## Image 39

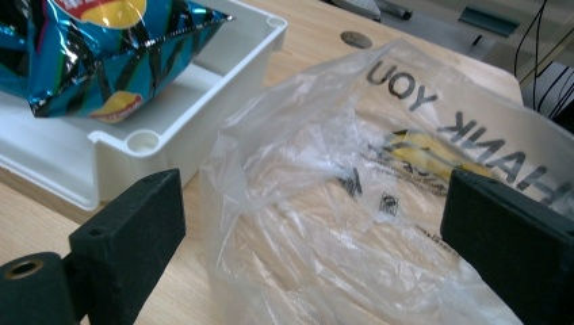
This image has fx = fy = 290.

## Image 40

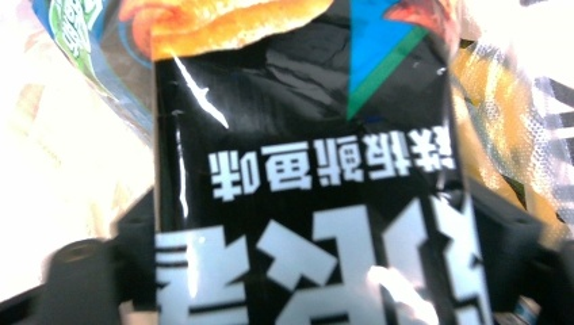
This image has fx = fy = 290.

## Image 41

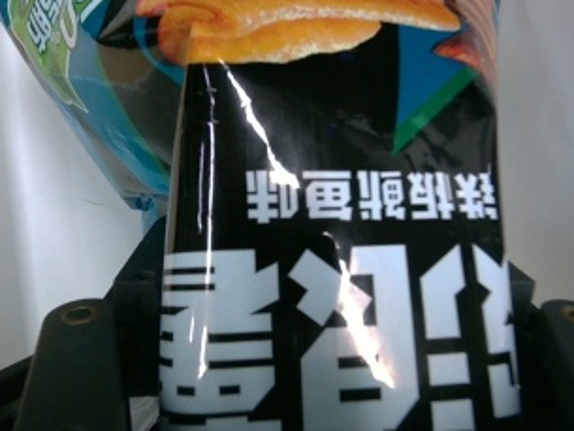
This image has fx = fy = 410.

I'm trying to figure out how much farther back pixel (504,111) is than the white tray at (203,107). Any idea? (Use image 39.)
Subtracting the depth of the white tray at (203,107) from that of pixel (504,111) gives 62 millimetres.
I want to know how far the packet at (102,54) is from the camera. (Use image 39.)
The distance from the camera to the packet at (102,54) is 183 millimetres.
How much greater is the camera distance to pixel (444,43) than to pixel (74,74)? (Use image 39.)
The range offset of pixel (444,43) beyond pixel (74,74) is 1612 millimetres.
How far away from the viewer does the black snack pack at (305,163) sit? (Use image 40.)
The range from the camera to the black snack pack at (305,163) is 39 millimetres.
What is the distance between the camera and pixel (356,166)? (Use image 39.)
Pixel (356,166) sits 272 millimetres from the camera.
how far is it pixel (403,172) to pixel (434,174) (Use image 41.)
The distance separating pixel (403,172) and pixel (434,174) is roughly 5 millimetres.
